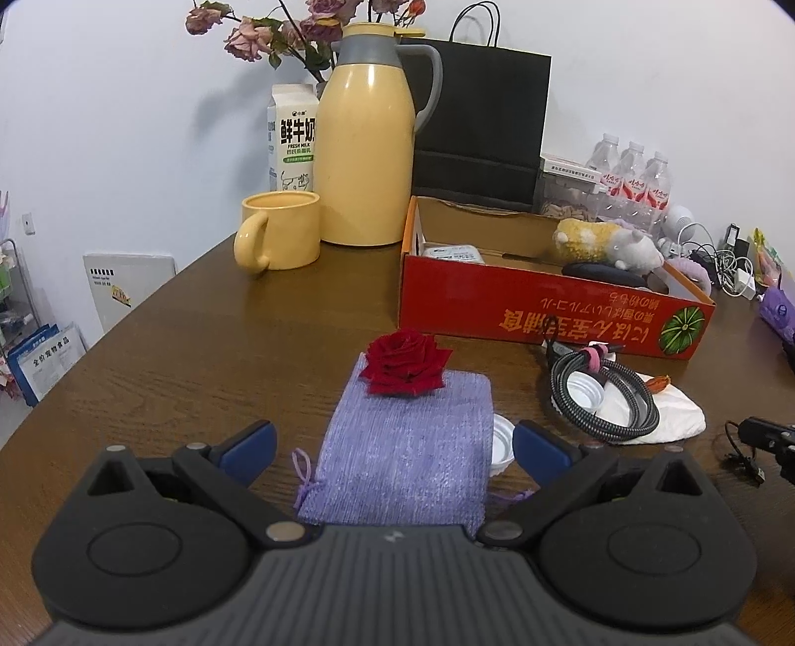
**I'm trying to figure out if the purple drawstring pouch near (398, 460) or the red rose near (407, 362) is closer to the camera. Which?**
The purple drawstring pouch.

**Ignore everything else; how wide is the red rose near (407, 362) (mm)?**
50 millimeters.

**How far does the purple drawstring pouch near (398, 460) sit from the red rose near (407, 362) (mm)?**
66 millimeters.

